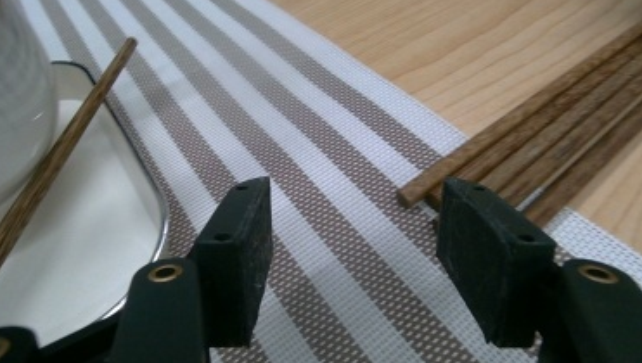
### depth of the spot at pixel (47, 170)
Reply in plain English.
The camera is separated from the spot at pixel (47, 170) by 5.0 in.

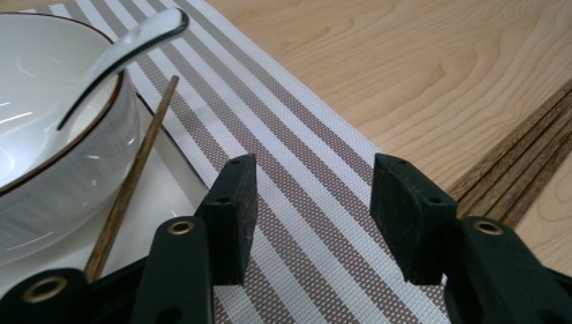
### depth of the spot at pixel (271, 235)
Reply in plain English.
The camera is separated from the spot at pixel (271, 235) by 6.0 in.

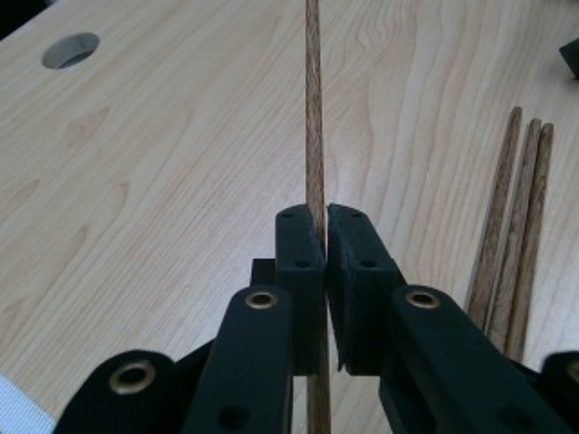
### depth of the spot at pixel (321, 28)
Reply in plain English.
The camera is separated from the spot at pixel (321, 28) by 11.1 in.

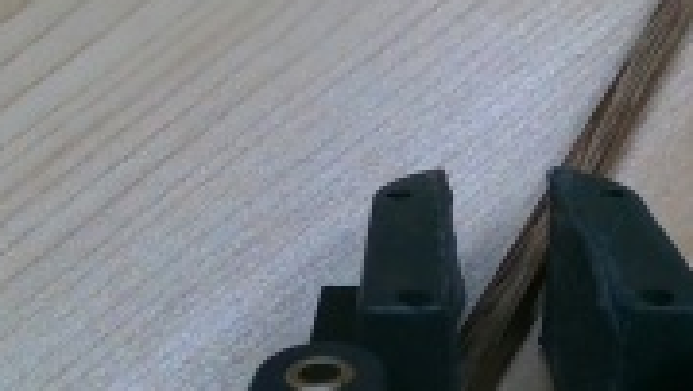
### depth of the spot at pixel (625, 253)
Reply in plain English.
The camera is separated from the spot at pixel (625, 253) by 3.0 in.

